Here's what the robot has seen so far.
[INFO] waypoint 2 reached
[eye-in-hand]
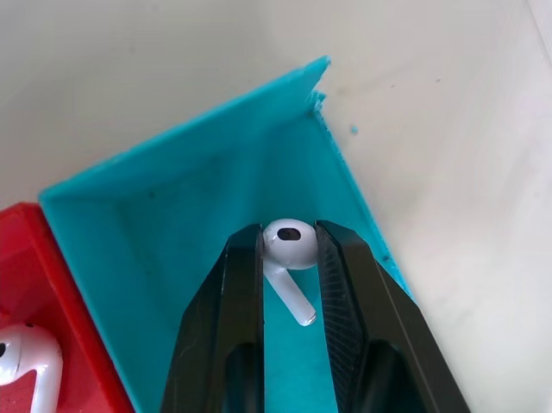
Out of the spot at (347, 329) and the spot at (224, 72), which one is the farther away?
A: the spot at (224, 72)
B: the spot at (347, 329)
A
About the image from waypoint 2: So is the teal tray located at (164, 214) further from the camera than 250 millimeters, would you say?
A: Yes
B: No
B
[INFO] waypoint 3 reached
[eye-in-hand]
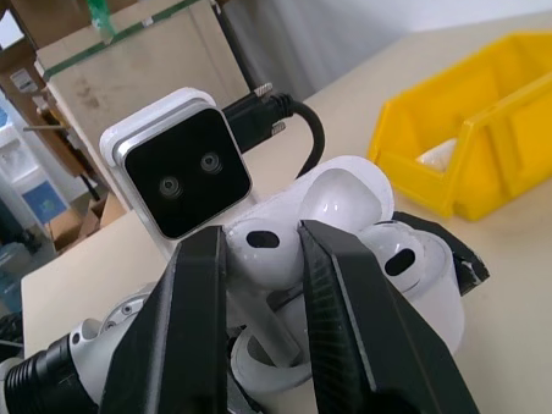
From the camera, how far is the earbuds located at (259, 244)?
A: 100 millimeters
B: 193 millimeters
A
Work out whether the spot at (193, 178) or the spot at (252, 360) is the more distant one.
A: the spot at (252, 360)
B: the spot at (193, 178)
B
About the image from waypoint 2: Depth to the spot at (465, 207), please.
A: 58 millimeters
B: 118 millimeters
B
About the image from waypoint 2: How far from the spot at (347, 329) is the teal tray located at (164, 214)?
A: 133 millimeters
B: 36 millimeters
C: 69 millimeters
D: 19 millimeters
C
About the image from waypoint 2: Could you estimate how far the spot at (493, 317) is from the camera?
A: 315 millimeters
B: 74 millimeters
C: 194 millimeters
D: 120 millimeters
D
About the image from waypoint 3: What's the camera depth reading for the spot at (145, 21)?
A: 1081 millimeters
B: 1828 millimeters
A
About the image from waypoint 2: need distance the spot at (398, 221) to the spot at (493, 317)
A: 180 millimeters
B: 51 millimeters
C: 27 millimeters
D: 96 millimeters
B
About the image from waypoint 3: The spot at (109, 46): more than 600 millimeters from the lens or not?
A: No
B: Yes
B
